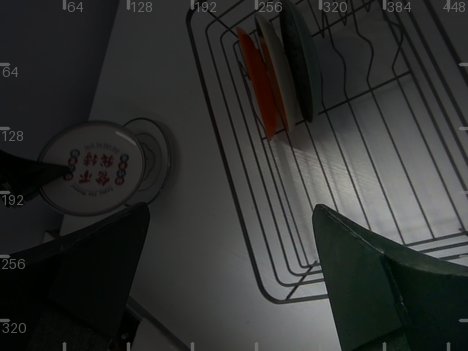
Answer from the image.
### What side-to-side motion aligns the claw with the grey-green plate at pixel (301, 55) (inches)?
2.7 to the right

